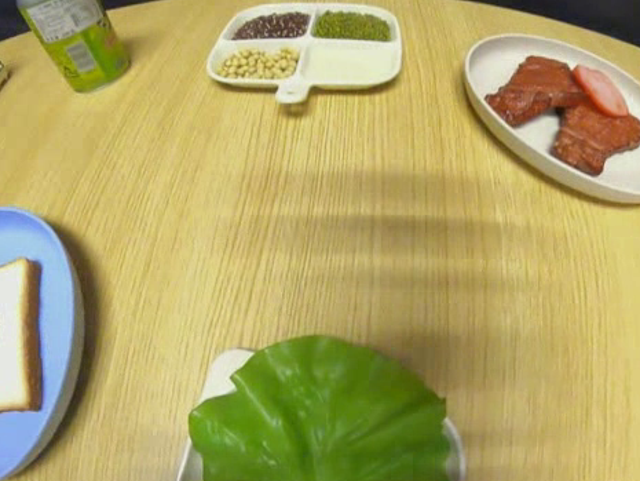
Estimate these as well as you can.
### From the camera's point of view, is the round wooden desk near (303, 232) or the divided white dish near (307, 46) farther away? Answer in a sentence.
Of the divided white dish near (307, 46) and the round wooden desk near (303, 232), the one sitting further away is the divided white dish.

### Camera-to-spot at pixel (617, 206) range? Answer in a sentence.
In this image, the depth of the spot at pixel (617, 206) is roughly 282 mm.

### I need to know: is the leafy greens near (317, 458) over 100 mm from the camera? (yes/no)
Yes.

